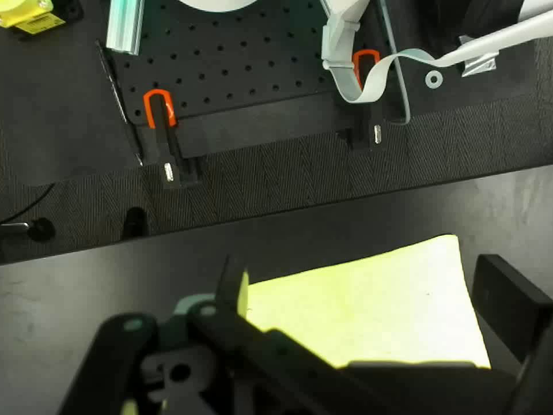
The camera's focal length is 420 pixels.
From where this photo was taken, how far away is the surface at (541, 193)? Give it in centimetres. Digits only. -> 59.4
Tell me if the surface at (280, 201) is farther away than the surface at (442, 248). (yes/no) -> Yes
I'd like the distance from the camera to the surface at (97, 134). Give it in centimetres. Digits only. -> 49.1
